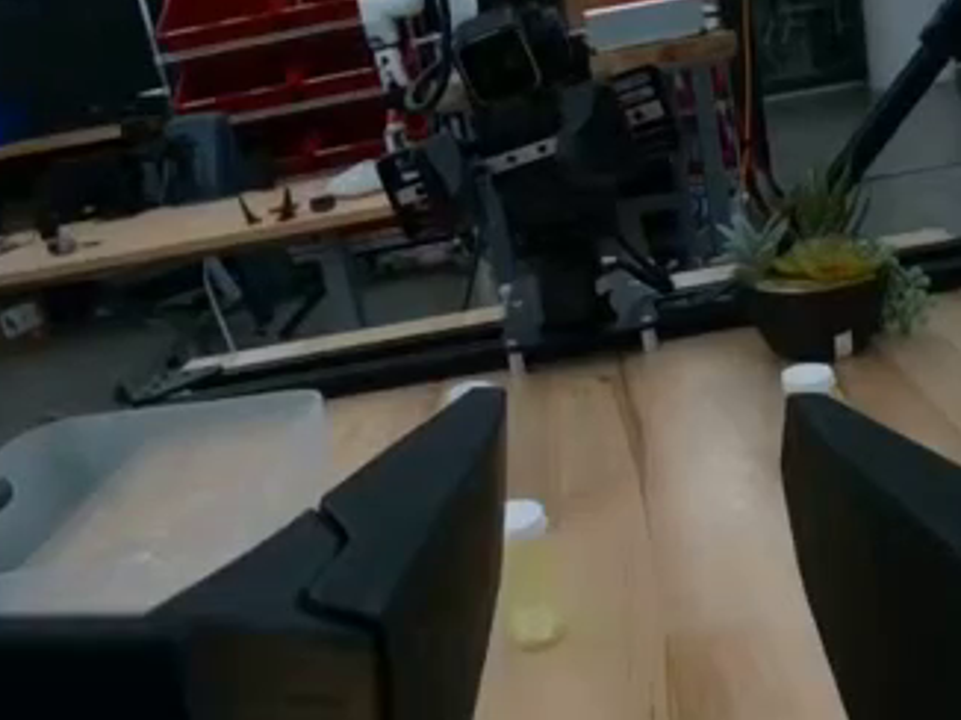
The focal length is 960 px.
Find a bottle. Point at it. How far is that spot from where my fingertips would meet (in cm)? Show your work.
Where the fingertips would meet: pixel (664, 445), depth ≈ 11.0 cm
Bottle: pixel (532, 624), depth ≈ 41.0 cm
Ahead = object depth - fingertip depth = 41.0 - 11.0 = 30.0 cm
Right of the fingertips ≈ -2.9 cm
Down from the fingertips ≈ 12.9 cm
Distance = √(ahead² + right² + down²) = √(30.0² + (-2.9)² + 12.9²) = 32.8 cm
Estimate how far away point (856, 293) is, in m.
0.642
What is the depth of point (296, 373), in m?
0.817
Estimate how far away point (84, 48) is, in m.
4.622
